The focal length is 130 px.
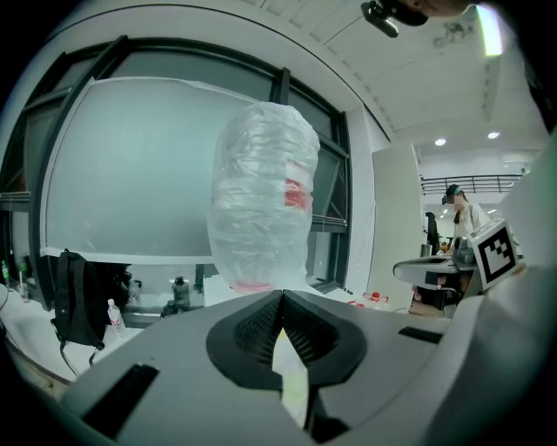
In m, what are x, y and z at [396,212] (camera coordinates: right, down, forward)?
(1.030, -0.095, 0.943)

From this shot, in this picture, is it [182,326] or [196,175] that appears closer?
[182,326]

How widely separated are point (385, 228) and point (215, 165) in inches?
53.42

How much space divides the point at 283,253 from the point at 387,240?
1225 mm

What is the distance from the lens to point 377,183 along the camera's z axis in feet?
3.62

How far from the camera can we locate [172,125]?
1.850 ft

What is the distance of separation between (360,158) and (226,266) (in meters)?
1.64

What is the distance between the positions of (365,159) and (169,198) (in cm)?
175.1

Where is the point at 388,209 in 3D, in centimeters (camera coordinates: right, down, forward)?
(99.2, -13.0, 100.5)

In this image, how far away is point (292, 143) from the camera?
0.827 feet

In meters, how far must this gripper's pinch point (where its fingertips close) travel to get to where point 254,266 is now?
0.14

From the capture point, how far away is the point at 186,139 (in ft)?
2.06

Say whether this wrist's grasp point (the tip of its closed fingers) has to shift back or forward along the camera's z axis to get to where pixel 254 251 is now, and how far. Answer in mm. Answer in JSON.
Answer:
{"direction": "forward", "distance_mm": 119}

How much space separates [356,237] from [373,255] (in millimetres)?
257

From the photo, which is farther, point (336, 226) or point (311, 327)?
point (336, 226)

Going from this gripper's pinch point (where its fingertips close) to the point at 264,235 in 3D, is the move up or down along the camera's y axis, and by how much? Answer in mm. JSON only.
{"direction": "up", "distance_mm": 32}

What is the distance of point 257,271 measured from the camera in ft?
0.77

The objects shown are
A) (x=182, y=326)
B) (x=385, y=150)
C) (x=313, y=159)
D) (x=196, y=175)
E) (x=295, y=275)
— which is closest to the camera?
(x=182, y=326)

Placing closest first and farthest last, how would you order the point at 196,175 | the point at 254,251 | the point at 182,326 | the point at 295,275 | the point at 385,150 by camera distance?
the point at 182,326
the point at 254,251
the point at 295,275
the point at 196,175
the point at 385,150

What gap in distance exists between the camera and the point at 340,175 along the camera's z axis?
139.5cm

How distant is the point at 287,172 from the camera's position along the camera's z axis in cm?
25.3

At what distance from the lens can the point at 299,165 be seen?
26.9cm

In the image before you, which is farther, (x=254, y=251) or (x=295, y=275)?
(x=295, y=275)

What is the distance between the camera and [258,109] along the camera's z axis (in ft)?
0.75

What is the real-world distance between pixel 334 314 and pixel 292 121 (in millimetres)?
339

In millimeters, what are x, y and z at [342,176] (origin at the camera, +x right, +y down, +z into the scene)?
(710, -542, 1377)

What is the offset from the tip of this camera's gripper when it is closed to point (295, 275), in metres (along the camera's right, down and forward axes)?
(0.023, 0.055, 0.152)
